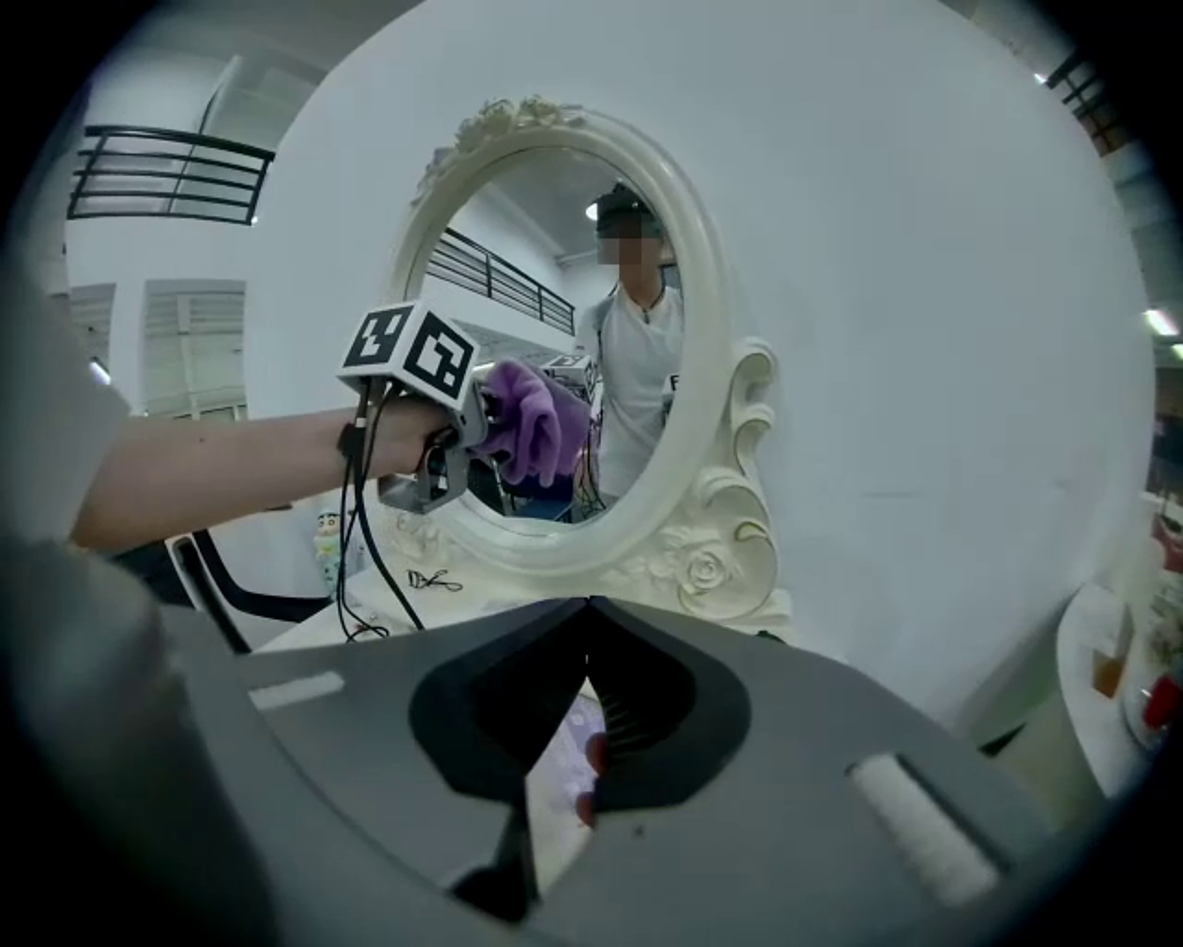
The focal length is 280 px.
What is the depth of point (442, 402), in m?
0.194
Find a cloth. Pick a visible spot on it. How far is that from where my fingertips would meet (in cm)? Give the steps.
Where the fingertips would meet: at (574, 599), depth ≈ 10.7 cm
Cloth: at (540, 422), depth ≈ 32.9 cm
Forward = object depth - fingertip depth = 32.9 - 10.7 = 22.2 cm
Right of the fingertips ≈ -5.5 cm
Down from the fingertips ≈ -10.7 cm
Total distance = √(forward² + right² + down²) = √(22.2² + (-5.5)² + (-10.7)²) = 25.3 cm
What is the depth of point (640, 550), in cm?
32.6
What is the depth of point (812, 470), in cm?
24.7
